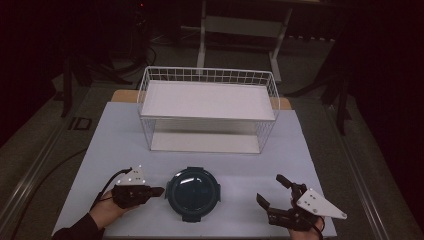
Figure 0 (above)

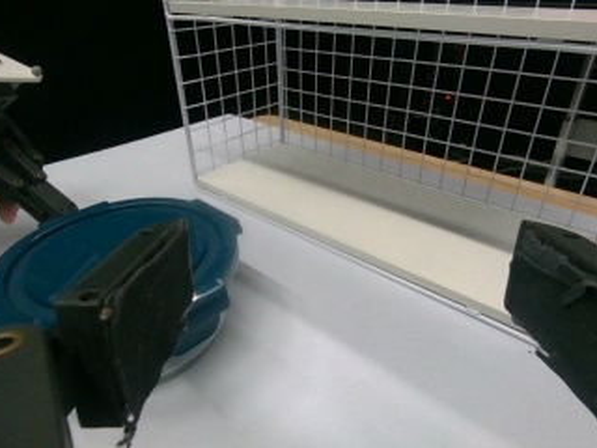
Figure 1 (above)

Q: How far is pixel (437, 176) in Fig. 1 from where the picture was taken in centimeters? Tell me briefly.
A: 49.5 cm or so.
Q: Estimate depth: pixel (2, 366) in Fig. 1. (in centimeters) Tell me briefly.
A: It's 5.6 cm away.
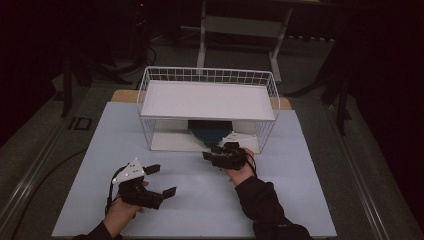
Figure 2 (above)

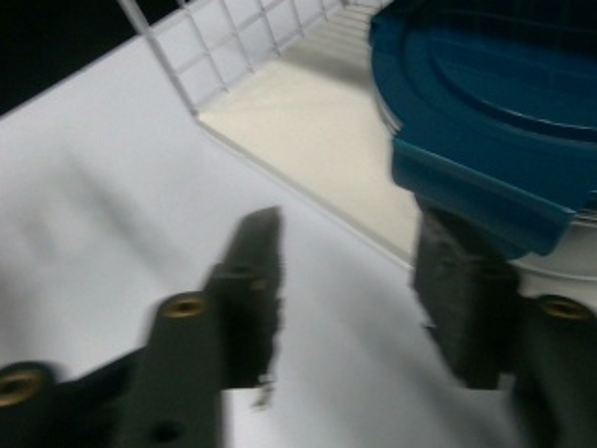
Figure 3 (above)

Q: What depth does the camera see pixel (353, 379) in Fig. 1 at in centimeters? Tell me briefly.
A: The depth is 25.4 cm.
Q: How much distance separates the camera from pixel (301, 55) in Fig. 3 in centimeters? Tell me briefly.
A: 28.8 cm or so.
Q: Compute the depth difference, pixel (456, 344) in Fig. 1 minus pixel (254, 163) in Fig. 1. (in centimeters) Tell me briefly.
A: My estimate is -24.2 cm.
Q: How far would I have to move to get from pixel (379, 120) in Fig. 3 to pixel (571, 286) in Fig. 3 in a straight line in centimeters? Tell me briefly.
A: Around 12.5 cm, point to point.
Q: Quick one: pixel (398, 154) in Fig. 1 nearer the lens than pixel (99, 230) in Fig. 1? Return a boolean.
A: false
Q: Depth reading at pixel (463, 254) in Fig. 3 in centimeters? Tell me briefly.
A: Close to 7.9 cm.
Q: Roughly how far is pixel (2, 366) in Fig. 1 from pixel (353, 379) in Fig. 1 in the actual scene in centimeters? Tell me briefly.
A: I get 22.6 cm.
